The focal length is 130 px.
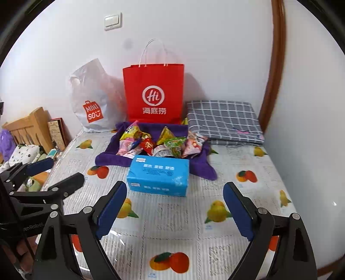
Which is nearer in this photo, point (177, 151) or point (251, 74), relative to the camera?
point (177, 151)

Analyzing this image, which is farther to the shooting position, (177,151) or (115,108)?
(115,108)

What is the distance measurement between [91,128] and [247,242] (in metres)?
0.723

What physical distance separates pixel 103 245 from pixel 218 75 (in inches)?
29.42

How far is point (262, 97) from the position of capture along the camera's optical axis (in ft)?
1.915

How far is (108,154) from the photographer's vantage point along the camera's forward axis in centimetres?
39.2

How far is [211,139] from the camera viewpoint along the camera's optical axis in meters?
0.487

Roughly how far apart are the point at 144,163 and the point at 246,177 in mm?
326

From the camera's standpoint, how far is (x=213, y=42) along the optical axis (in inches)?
17.26

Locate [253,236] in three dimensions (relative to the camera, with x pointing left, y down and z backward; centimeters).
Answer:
(-4.6, 5.2, -5.4)

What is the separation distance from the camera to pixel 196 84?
571mm

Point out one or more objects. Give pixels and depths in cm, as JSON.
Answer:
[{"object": "towel", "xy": [103, 159], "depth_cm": 39.2}, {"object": "red paper bag", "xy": [154, 92], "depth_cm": 46.7}, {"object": "blue tissue pack", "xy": [158, 174], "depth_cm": 31.7}]

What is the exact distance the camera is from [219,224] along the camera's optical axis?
0.270 m

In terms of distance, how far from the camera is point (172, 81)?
44.0 cm

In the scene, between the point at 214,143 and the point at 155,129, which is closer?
the point at 214,143

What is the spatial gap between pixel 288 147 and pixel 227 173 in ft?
1.259

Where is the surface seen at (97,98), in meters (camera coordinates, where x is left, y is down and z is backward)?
(0.303, -0.187, -0.430)

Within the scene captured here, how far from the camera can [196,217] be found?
0.287m
